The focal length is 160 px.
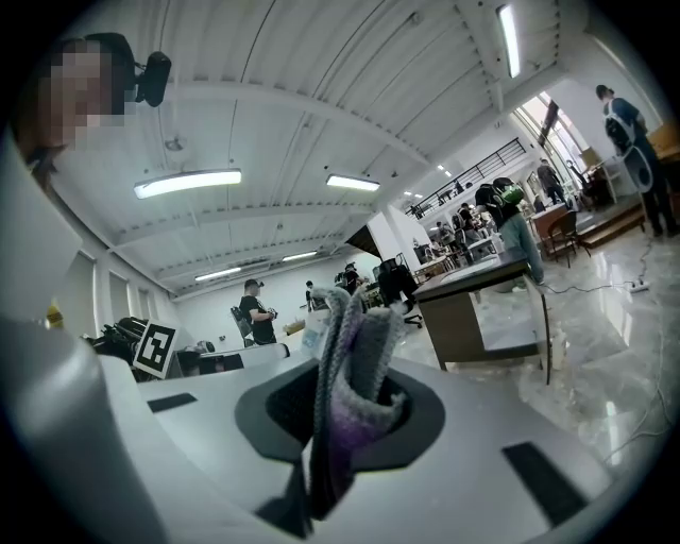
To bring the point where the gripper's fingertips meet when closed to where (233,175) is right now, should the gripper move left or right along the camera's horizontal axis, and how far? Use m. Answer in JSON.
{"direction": "left", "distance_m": 1.228}

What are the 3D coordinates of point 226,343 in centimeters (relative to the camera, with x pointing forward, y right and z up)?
(388.2, -349.1, -206.5)

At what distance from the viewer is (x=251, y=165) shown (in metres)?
1.696

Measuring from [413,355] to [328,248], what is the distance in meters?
4.750

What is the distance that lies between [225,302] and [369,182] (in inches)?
195.61

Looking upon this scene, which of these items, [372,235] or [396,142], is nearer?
[396,142]

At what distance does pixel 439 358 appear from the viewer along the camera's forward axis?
1.143 m

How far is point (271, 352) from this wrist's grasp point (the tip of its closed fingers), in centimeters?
10.9

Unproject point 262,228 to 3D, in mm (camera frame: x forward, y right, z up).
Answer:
(3304, -1849, 1004)

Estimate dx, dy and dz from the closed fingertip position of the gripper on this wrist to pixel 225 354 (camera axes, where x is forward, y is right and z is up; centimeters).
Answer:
(4.1, -13.0, -3.9)

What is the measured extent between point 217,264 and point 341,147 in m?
3.797

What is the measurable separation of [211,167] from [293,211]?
1703 millimetres

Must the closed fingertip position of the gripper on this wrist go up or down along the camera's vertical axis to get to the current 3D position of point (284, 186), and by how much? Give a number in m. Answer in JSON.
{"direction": "up", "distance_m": 1.503}

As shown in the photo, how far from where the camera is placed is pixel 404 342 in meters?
2.096

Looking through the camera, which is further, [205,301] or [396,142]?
[205,301]

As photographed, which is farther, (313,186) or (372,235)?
(372,235)

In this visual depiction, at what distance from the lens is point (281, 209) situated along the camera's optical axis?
2.835 meters

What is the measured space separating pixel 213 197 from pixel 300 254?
3.214m

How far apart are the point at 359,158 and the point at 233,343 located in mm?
5646

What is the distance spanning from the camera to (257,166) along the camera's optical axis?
1.765m

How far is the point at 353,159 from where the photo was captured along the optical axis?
2.414 metres

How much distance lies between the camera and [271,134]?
1.418m

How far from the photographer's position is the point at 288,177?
7.372 ft

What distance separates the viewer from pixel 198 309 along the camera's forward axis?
359.0cm

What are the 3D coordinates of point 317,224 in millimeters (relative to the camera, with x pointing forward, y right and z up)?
(4276, -778, 1349)

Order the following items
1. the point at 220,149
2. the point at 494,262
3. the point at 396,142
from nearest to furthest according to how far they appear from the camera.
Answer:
the point at 494,262, the point at 220,149, the point at 396,142

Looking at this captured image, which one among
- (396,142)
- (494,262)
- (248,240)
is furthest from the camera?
(248,240)
